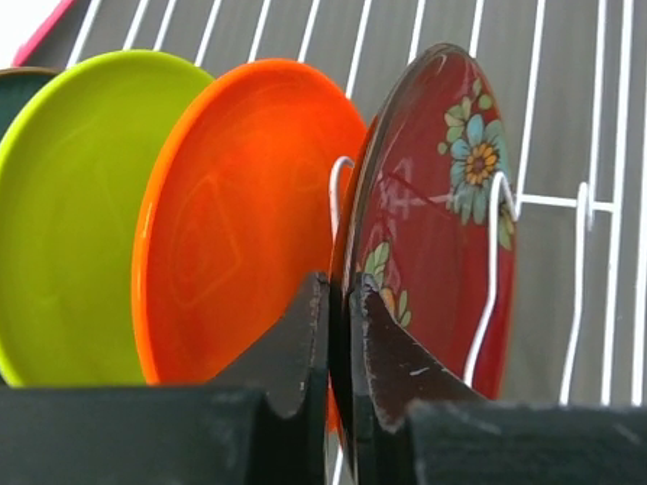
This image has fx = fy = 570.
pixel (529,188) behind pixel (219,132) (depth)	0.099 m
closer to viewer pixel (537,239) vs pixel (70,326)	pixel (70,326)
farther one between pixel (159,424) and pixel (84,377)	pixel (84,377)
